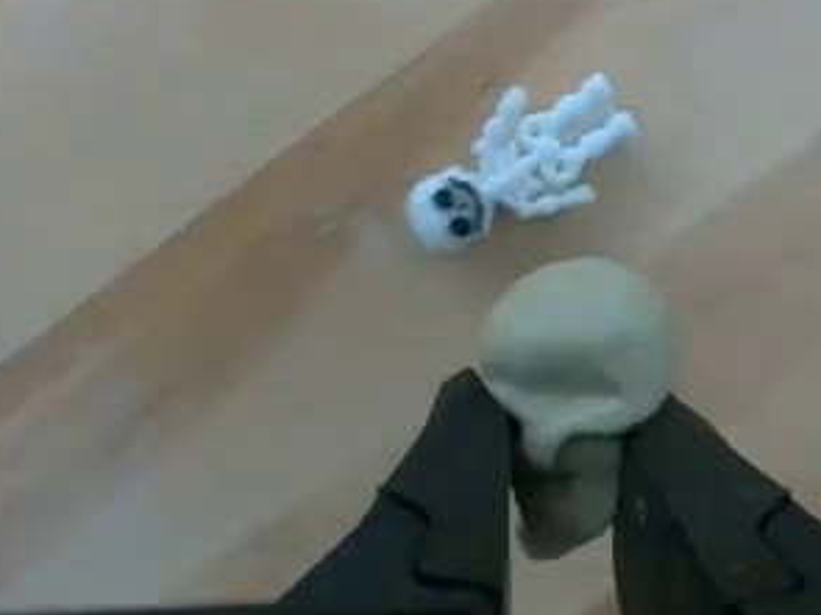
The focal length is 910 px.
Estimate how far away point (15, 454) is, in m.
0.14
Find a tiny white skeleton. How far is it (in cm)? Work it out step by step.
Position in the image: (521, 165)
Edge pixels: (408, 195), (630, 115)
Size in the image = √((630 - 408)² + (195 - 115)²) = 236 px
Physical size ≈ 3.4 cm
Depth = focal length × physical size / size in the image = 910 × 3.4 / 236 = 13.1 cm
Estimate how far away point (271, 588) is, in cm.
14.8
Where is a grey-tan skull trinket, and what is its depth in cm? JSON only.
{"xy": [571, 349], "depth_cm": 9.9}
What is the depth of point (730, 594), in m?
0.06
